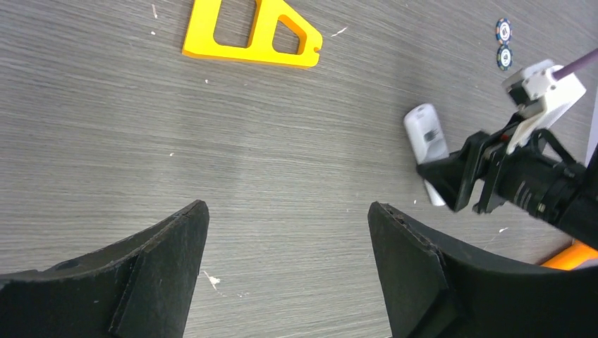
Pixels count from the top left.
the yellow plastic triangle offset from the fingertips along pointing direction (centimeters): 16.6
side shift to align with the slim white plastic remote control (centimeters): right: 16.2
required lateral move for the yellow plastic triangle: left
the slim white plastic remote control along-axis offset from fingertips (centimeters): 21.3
